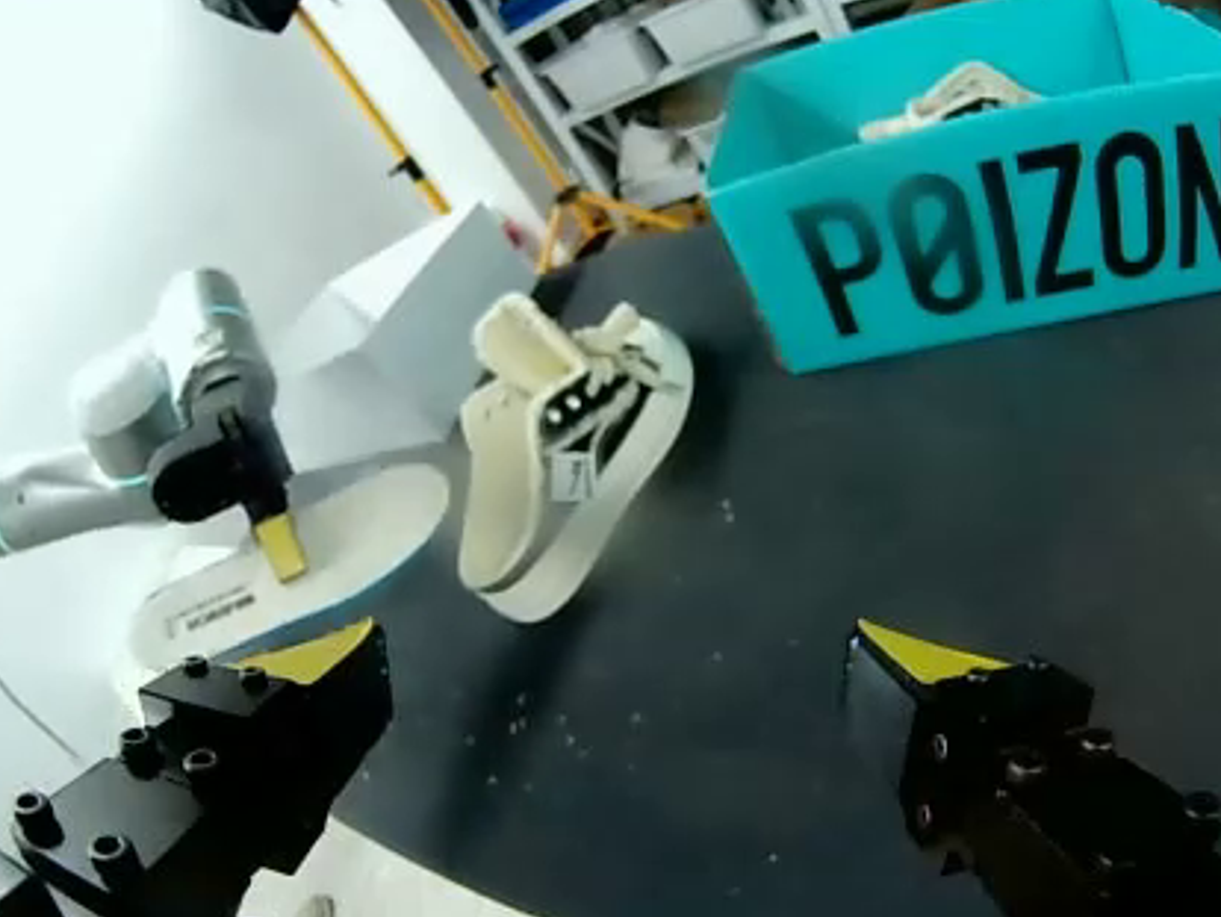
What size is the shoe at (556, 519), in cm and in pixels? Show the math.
True size ≈ 20.6 cm
Edges: (539, 621), (589, 331)
Apparent size = sqrt((589 - 539)^2 + (621 - 331)^2) = 294 px
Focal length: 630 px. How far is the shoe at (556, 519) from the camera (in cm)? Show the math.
Distance = focal length * true size / apparent size = 630 * 20.6 / 294 = 44.1 cm
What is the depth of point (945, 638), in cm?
25.9
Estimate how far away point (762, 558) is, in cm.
35.0
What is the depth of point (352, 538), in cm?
36.7
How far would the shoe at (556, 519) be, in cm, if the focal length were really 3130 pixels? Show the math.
Distance = focal length * true size / apparent size = 3130 * 20.6 / 294 = 219.3 cm
